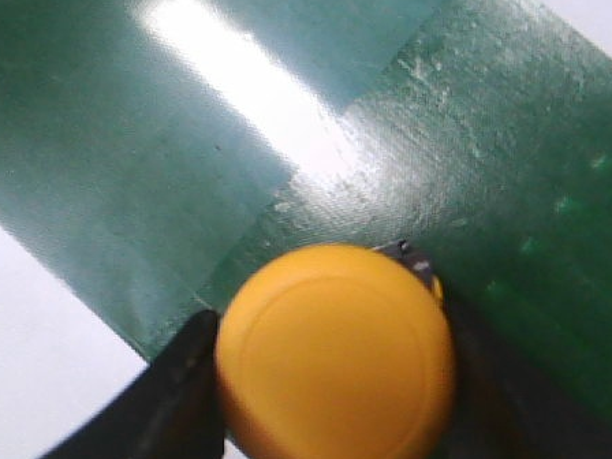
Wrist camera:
point (362,313)-point (34,237) closer to camera: point (362,313)
depth reading for point (253,119): 192 millimeters
point (467,129) depth: 183 millimeters
measured depth of point (424,325): 99 millimeters
point-to-point distance point (253,119)–point (179,351): 106 millimeters
point (179,351) range from camera: 98 millimeters
depth reading for point (552,318): 181 millimeters
